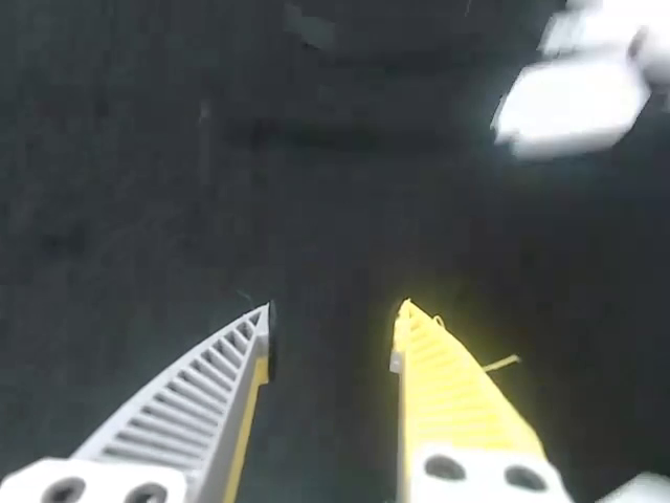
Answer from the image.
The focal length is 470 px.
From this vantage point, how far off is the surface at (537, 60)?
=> It's about 22.8 centimetres away.
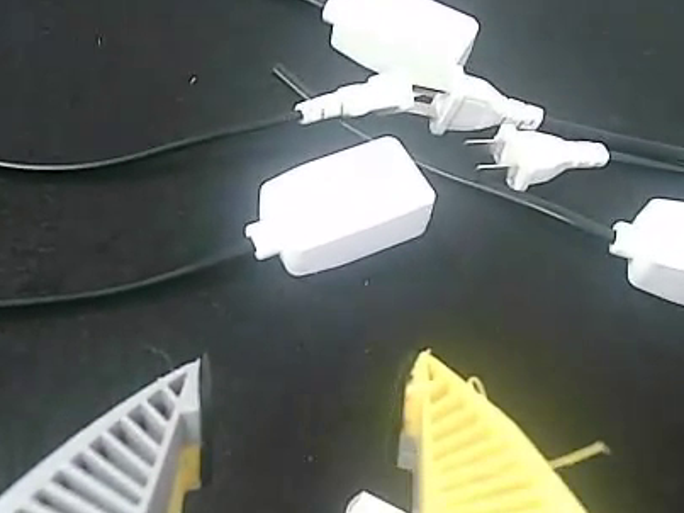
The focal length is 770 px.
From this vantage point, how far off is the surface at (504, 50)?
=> It's about 30.9 centimetres away.
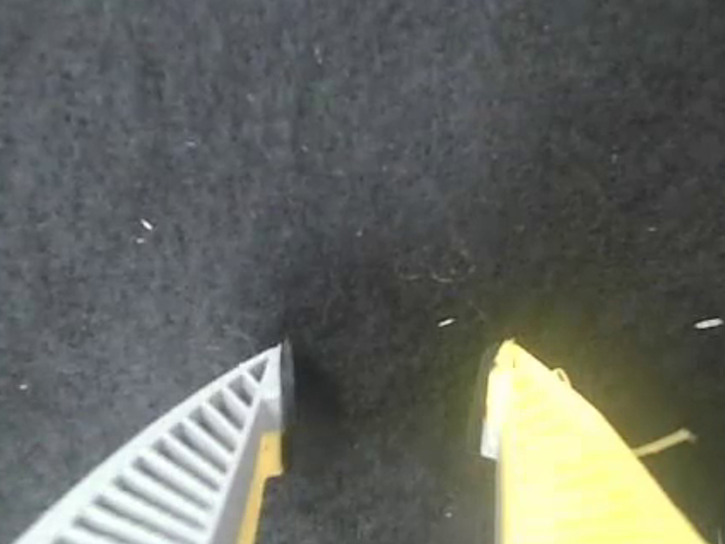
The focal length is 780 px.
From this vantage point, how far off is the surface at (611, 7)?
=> It's about 10.6 centimetres away.
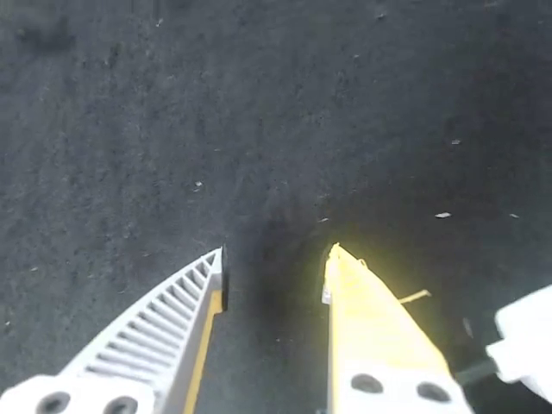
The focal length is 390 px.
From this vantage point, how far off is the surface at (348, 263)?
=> It's about 10.7 centimetres away.
